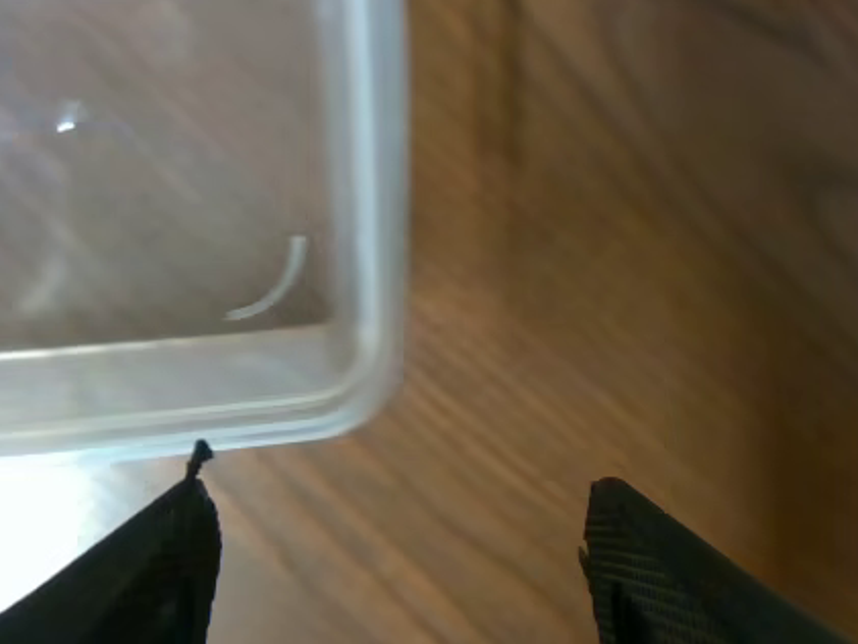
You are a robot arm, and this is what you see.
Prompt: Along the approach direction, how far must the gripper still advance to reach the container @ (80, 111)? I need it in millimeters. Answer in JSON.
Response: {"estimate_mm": 160}

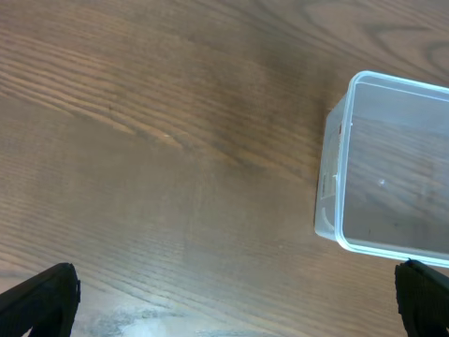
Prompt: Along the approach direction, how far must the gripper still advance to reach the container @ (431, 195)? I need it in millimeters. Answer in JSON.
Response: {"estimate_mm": 280}

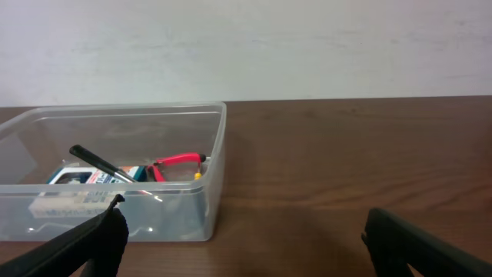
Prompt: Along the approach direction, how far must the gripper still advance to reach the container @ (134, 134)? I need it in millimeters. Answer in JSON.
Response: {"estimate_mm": 301}

